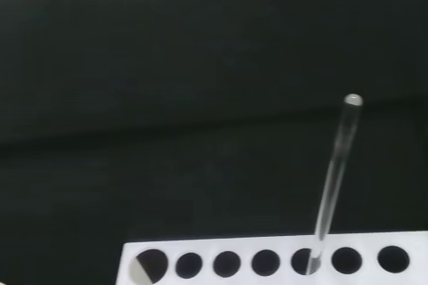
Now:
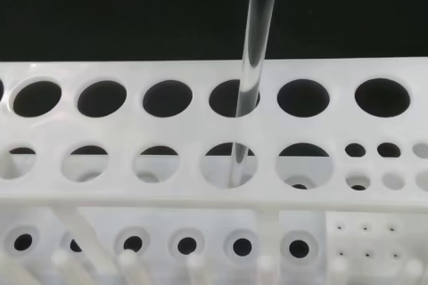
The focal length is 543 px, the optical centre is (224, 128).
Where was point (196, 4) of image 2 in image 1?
[263, 163]
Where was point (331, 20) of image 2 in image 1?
[359, 173]
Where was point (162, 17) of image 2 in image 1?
[241, 175]
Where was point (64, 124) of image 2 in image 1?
[208, 282]
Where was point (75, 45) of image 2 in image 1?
[183, 200]
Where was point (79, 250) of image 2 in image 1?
out of view
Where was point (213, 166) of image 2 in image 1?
out of view
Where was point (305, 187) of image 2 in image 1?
out of view
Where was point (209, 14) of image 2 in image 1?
[273, 171]
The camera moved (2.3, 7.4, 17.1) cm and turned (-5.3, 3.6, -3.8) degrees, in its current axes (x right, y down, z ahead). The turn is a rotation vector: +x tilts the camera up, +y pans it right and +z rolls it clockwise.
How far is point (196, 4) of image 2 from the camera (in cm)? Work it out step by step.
In image 1: (263, 163)
Lens distortion: small
Corrected for the turn = (263, 163) rotated by (5.3, -3.6, 3.8) degrees = (228, 114)
Parallax in y = 114 − 4 = 110 px
Pixels from centre = 114 − 128 = -14 px
Depth = (focal length × move down − pixels from centre × move ahead) / parallax = (543 × 7.4 − (-14) × 17.1) / 110 = (4018.2 − (-239.4)) / 110 = 4257.6 / 110 = 38.7 cm
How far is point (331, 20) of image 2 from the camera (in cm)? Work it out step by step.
In image 1: (359, 173)
Lens distortion: small
Corrected for the turn = (359, 173) rotated by (5.3, -3.6, 3.8) degrees = (321, 130)
Parallax in y = 130 − 20 = 110 px
Pixels from centre = 130 − 128 = 2 px
Depth = (focal length × move down − pixels from centre × move ahead) / parallax = (543 × 7.4 − 2 × 17.1) / 110 = (4018.2 − 34.2) / 110 = 3984 / 110 = 36.2 cm
